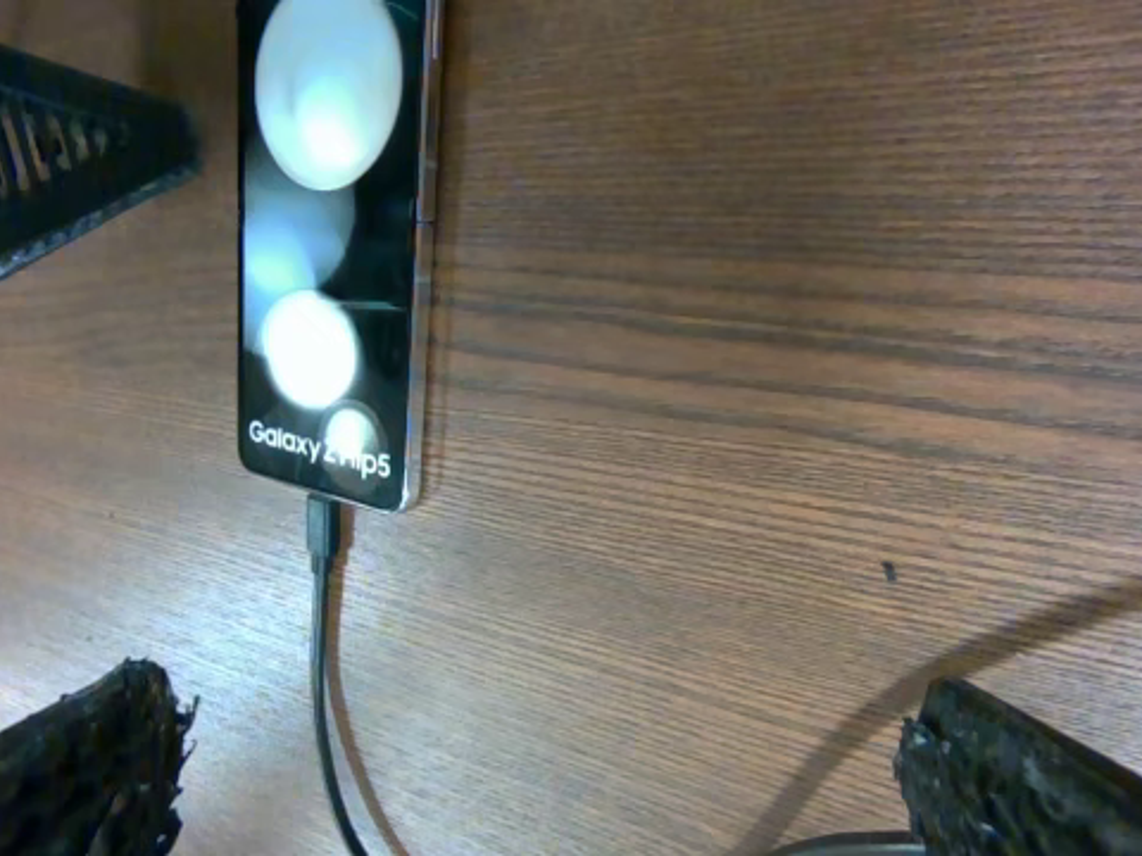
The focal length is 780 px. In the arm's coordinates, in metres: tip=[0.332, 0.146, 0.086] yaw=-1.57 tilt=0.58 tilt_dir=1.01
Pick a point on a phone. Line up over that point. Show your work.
Phone: at (339, 58)
Where the gripper would land: (760, 525)
Gap right in the image ≈ -0.117 m
Gap up in the image ≈ 0.119 m
Image right, in the arm's axes = (cos(yaw), sin(yaw)) = (cos(-1.57), sin(-1.57)) = (0.001, -1.000)
Image up, in the arm's axes = (-sin(yaw), cos(yaw)) = (1.000, 0.001)
Move = gap right × image right + gap up × image up = -0.117 × (0.001, -1.000) + 0.119 × (1.000, 0.001) = (0.119, 0.117) m
Goal = tip + move = (0.332, 0.146) + (0.119, 0.117) = (0.451, 0.263) m
Length of the move = √(0.119² + 0.117²) = 0.167 m
Lined up before moving (within 0.02 m)? 0.167 ≥ 0.02, so no
